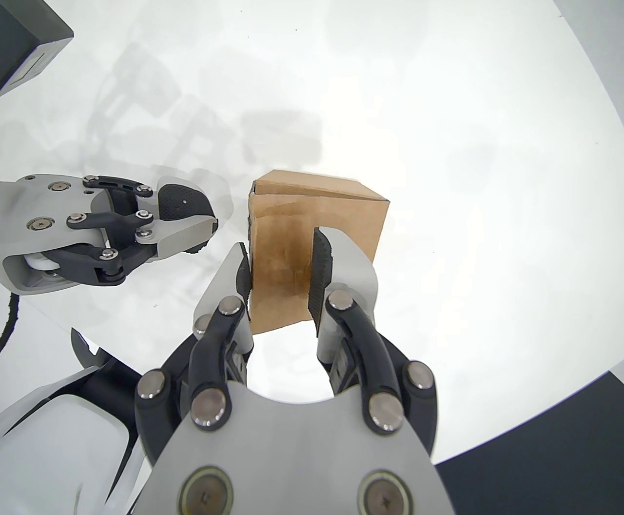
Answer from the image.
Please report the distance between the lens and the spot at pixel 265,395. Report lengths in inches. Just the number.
12.8
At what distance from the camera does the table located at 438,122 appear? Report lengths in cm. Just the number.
18.4
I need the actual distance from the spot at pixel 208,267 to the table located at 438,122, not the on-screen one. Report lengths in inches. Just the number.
10.0
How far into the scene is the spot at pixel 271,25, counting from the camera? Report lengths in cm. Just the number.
16.7
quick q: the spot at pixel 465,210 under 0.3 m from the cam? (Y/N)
Y
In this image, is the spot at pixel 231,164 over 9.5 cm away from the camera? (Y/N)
Y
